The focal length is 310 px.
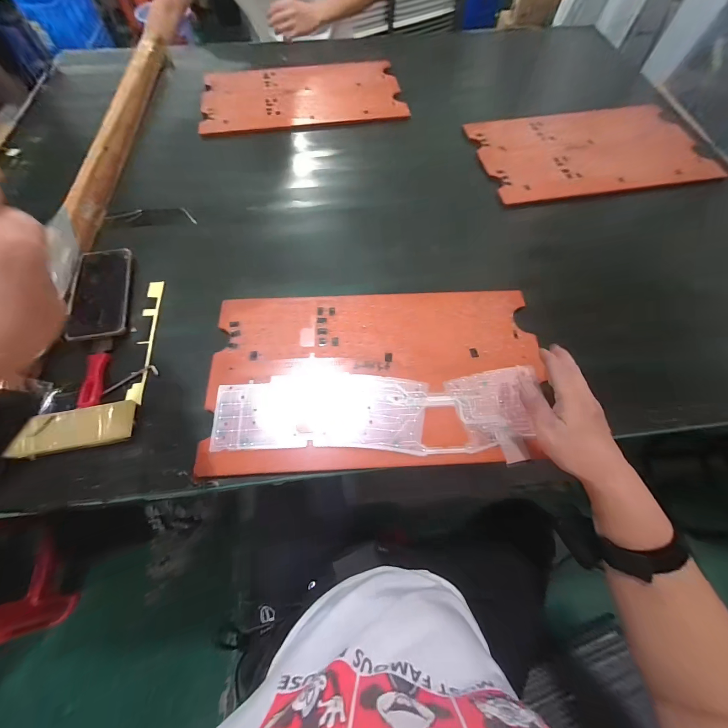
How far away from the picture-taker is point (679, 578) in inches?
10.90

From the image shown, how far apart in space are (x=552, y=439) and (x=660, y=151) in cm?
73.3

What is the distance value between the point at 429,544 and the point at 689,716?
20.46 inches

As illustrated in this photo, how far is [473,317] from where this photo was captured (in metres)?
0.48

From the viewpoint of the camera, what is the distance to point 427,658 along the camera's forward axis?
31.3 cm

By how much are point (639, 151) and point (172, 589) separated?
1.76m

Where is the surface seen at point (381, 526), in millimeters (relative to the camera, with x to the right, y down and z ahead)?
(42, 401, 770)

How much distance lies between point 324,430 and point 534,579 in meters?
0.60

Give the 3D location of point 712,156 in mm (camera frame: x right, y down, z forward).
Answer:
(706, -420, 632)

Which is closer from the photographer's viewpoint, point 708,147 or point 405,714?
point 405,714

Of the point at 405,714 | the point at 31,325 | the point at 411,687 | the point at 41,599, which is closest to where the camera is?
the point at 31,325

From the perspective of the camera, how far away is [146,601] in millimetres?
1015

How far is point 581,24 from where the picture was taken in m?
1.46

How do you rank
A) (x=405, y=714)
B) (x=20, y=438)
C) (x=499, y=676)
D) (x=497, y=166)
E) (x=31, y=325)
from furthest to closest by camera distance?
(x=497, y=166), (x=20, y=438), (x=499, y=676), (x=405, y=714), (x=31, y=325)

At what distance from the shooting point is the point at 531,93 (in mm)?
1903

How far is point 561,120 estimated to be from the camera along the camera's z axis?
0.69 meters

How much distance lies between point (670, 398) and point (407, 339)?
651 millimetres

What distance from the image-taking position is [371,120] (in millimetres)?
714

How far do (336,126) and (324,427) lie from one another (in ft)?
2.27

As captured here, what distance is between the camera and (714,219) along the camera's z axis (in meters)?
0.55

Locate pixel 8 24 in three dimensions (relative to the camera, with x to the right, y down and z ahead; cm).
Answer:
(-94.6, -90.1, 82.8)

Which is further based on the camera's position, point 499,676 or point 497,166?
point 497,166

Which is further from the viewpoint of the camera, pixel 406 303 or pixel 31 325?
pixel 406 303
